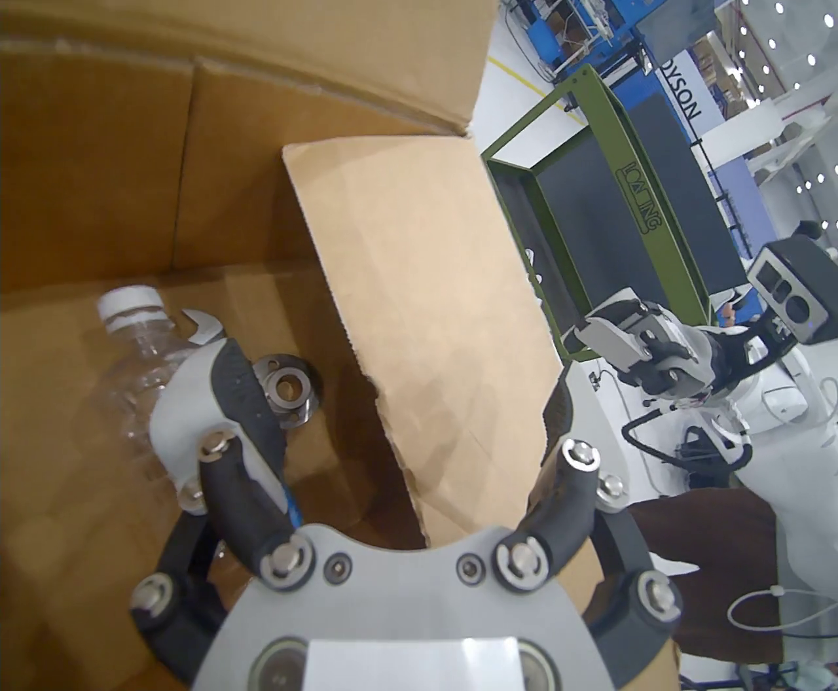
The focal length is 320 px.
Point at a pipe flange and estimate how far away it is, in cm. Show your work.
Location: (292, 387)
Edges: (277, 354), (307, 421)
Apparent size = sqrt((307 - 277)^2 + (421 - 354)^2) = 73 px
Physical size ≈ 5.5 cm
Distance from the camera = focal length * physical size / apparent size = 320 * 5.5 / 73 = 24.1 cm
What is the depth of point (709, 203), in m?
0.955
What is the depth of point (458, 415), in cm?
15.8
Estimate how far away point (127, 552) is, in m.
0.162
